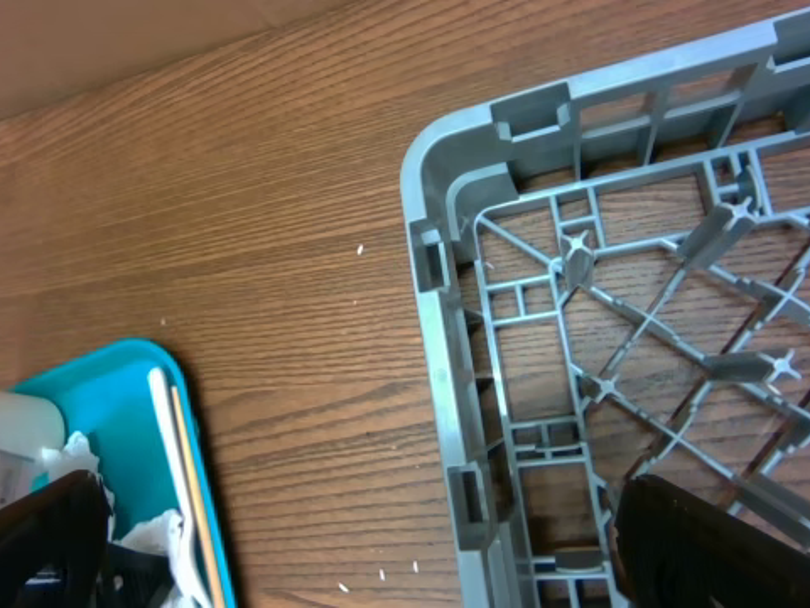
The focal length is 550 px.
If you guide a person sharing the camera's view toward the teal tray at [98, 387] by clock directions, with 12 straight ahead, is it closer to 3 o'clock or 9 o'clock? 9 o'clock
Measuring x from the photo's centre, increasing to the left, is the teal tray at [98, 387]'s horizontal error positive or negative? positive
